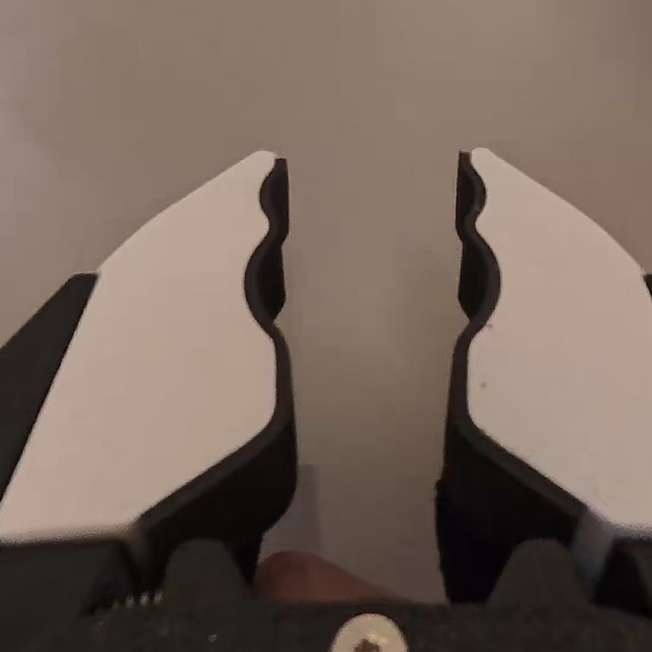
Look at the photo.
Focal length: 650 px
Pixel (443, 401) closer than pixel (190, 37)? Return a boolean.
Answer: true
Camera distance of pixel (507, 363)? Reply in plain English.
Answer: Maybe 7.9 centimetres.
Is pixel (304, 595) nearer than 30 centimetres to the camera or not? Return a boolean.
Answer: true
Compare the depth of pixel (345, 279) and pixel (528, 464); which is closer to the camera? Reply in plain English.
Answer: Pixel (528, 464) is closer to the camera.
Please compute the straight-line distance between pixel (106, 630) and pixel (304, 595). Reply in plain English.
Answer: Around 13.1 centimetres, point to point.
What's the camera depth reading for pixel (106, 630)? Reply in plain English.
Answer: 5.8 centimetres from the camera.
